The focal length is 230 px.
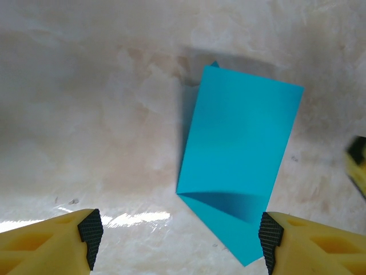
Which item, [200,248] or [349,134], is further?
[349,134]

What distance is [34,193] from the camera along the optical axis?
0.129m

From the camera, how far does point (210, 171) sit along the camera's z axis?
0.592 feet

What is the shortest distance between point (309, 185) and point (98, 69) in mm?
279

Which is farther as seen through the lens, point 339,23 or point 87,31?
point 339,23

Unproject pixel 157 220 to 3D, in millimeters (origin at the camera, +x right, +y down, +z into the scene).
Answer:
(-17, 63, 175)

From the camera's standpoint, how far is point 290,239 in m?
0.070

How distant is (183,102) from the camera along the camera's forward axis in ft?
0.563

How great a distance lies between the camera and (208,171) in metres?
0.180

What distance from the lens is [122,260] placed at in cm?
16.5

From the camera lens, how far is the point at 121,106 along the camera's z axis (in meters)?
0.148

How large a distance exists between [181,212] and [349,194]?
31.6cm

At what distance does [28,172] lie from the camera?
12.6cm

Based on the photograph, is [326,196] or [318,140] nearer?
[318,140]

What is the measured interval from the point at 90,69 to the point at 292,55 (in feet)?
0.658

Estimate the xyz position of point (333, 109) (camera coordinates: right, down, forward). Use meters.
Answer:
(0.198, -0.039, 0.286)

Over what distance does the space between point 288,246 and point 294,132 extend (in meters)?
0.206
